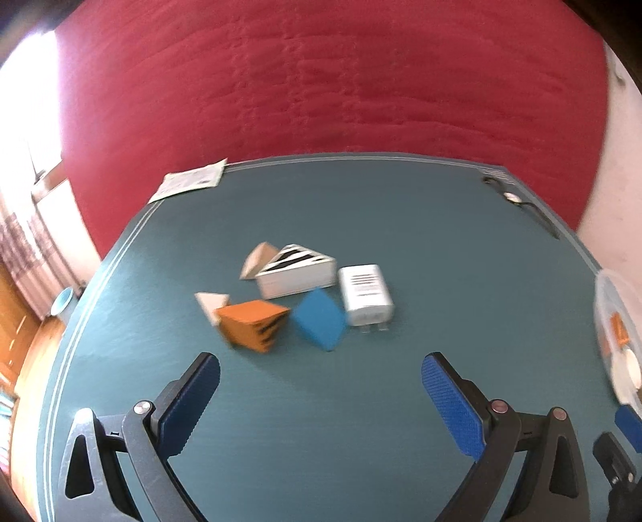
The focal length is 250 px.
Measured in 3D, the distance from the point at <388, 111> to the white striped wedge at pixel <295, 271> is 40.9 cm.
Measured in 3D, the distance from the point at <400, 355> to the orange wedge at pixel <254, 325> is 10.0 cm.
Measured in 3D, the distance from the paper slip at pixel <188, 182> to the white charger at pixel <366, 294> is 39.7 cm.
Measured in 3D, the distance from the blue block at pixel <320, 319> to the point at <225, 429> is 10.0 cm.
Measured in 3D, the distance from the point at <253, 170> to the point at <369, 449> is 43.7 cm.
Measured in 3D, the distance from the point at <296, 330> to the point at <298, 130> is 40.6 cm.
